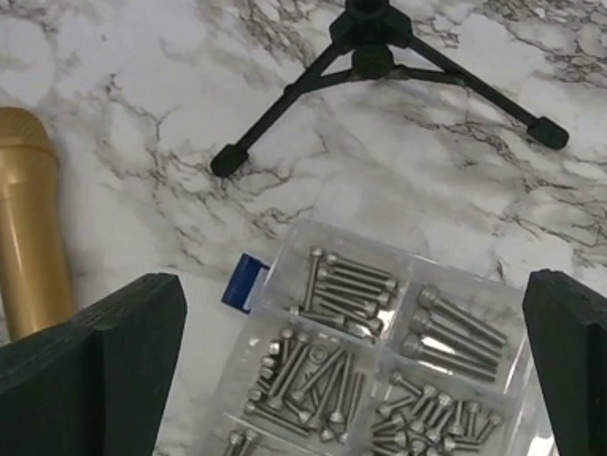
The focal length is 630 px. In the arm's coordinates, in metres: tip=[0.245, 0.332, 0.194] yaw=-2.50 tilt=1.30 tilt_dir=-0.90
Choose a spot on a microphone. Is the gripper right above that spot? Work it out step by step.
Microphone: at (10, 164)
Spot straight below the gripper: (412, 392)
Offset right in the picture ≈ -0.215 m
Offset up in the picture ≈ 0.122 m
Picture right, in the arm's axes = (cos(yaw), sin(yaw)) = (cos(-2.50), sin(-2.50)) = (-0.801, -0.598)
Picture up, in the arm's axes = (-sin(yaw), cos(yaw)) = (0.598, -0.801)
Move = offset right × picture right + offset up × picture up = -0.215 × (-0.801, -0.598) + 0.122 × (0.598, -0.801) = (0.245, 0.031) m
Target = tip + move = (0.245, 0.332) + (0.245, 0.031) = (0.490, 0.363) m
Length of the move = √(0.245² + 0.031²) = 0.247 m
Lined up (within 0.02 m)? 0.247 ≥ 0.02, so no
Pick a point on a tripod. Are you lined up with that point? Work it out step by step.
Tripod: at (369, 27)
Spot straight below the gripper: (412, 392)
Offset right in the picture ≈ -0.010 m
Offset up in the picture ≈ 0.170 m
Picture right, in the arm's axes = (cos(yaw), sin(yaw)) = (cos(-2.50), sin(-2.50)) = (-0.801, -0.598)
Picture up, in the arm's axes = (-sin(yaw), cos(yaw)) = (0.598, -0.801)
Move = offset right × picture right + offset up × picture up = -0.010 × (-0.801, -0.598) + 0.170 × (0.598, -0.801) = (0.110, -0.130) m
Target = tip + move = (0.245, 0.332) + (0.110, -0.130) = (0.355, 0.202) m
Length of the move = √(0.110² + (-0.130)²) = 0.170 m
Lined up (within 0.02 m)? 0.170 ≥ 0.02, so no
